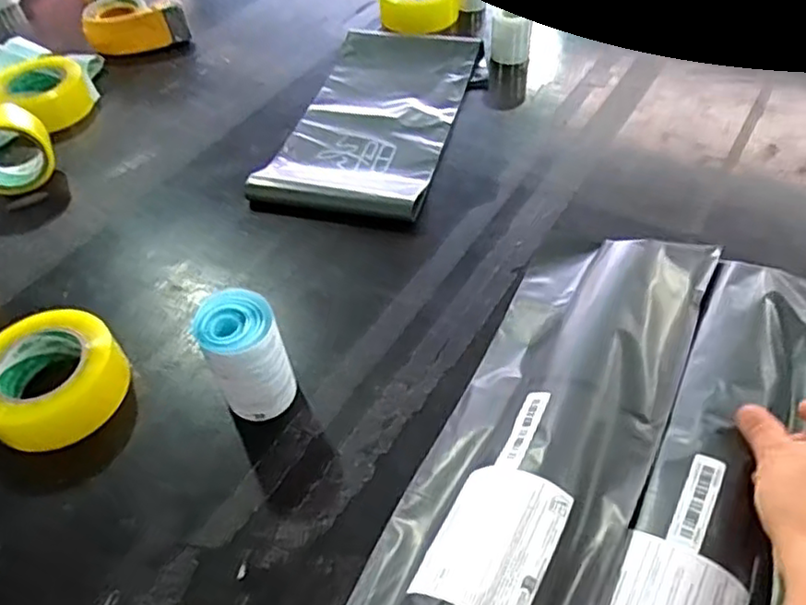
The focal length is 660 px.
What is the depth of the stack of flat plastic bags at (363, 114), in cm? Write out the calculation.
Edge pixels: (246, 196), (483, 44)
True size ≈ 37.2 cm
Apparent size = √((483 − 246)² + (196 − 44)²) = 282 px
Depth = focal length × true size / apparent size = 660 × 37.2 / 282 = 87.1 cm
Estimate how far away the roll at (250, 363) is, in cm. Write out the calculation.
Edge pixels: (215, 292), (278, 416)
True size ≈ 11.9 cm
Apparent size = √((278 − 215)² + (416 − 292)²) = 139 px
Depth = focal length × true size / apparent size = 660 × 11.9 / 139 = 56.5 cm
